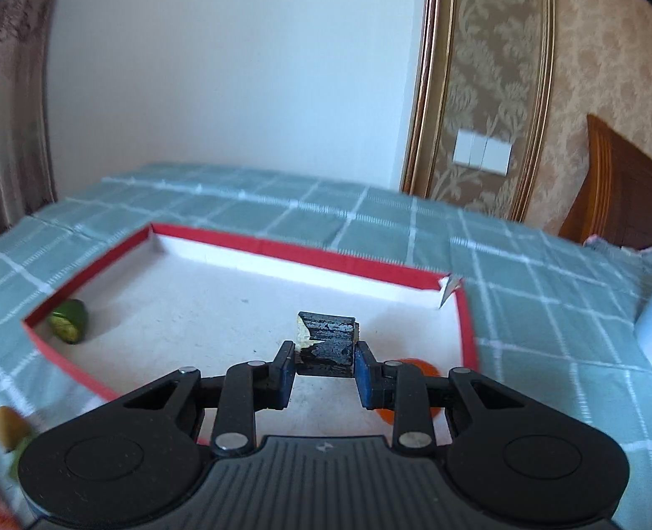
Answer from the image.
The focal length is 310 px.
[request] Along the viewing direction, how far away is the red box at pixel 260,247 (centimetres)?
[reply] about 28.8 cm
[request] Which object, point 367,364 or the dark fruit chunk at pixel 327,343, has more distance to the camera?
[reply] the dark fruit chunk at pixel 327,343
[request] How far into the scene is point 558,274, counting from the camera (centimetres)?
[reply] about 36.8 cm
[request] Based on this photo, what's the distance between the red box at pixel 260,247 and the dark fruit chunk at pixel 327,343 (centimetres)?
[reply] about 17.5 cm
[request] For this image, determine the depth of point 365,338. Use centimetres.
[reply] about 23.3 cm
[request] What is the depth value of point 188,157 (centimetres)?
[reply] about 81.5 cm
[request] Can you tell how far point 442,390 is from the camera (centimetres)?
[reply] about 8.3 cm
